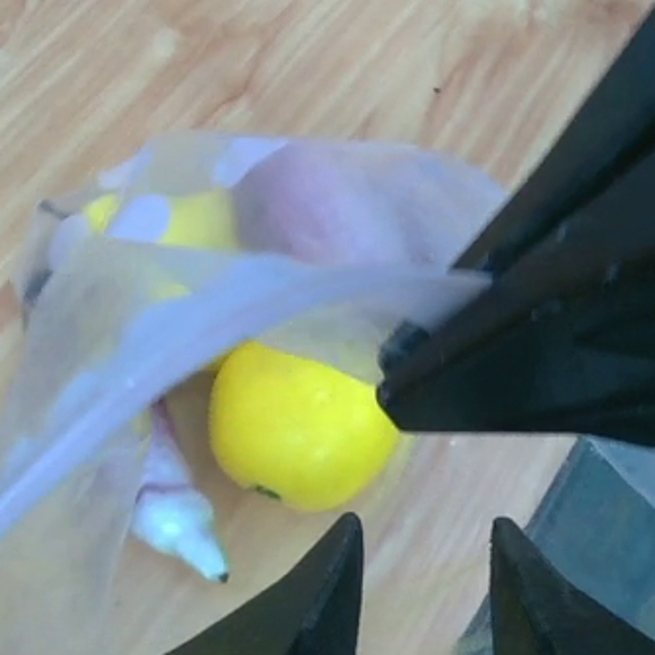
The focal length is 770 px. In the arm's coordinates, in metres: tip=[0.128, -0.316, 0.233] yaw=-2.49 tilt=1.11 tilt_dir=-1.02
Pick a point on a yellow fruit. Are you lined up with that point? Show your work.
Yellow fruit: at (302, 434)
Going straight down, the gripper lands at: (334, 591)
Offset right in the image ≈ -0.021 m
Offset up in the image ≈ 0.057 m
Image right, in the arm's axes = (cos(yaw), sin(yaw)) = (cos(-2.49), sin(-2.49)) = (-0.795, -0.606)
Image up, in the arm's axes = (-sin(yaw), cos(yaw)) = (0.606, -0.795)
Move = offset right × image right + offset up × image up = -0.021 × (-0.795, -0.606) + 0.057 × (0.606, -0.795) = (0.051, -0.033) m
Goal = tip + move = (0.128, -0.316) + (0.051, -0.033) = (0.179, -0.349) m
Distance to move = √(0.051² + (-0.033)²) = 0.061 m
Lined up (within 0.02 m)? 0.061 ≥ 0.02, so no
